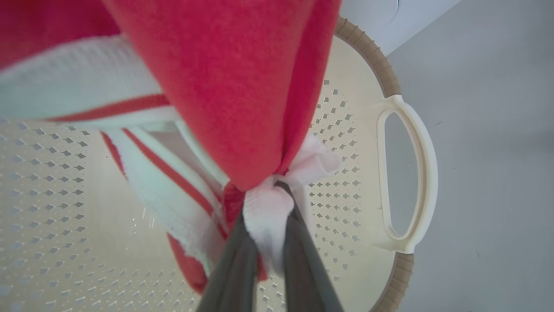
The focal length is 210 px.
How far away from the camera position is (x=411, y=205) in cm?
35.5

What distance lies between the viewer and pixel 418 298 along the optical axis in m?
0.35

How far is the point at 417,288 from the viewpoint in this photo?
0.36 metres

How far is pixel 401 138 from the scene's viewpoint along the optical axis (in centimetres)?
35.9

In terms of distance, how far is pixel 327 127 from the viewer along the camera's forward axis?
0.570 ft
